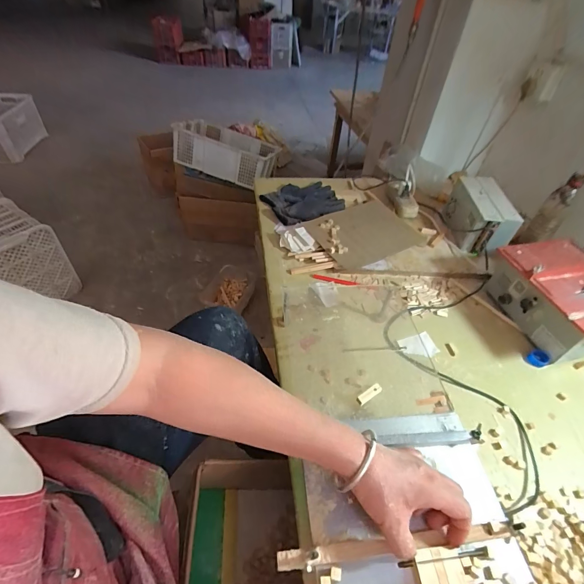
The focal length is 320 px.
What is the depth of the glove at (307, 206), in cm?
93.9
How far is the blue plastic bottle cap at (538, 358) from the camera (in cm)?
64.7
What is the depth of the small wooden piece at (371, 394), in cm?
46.6
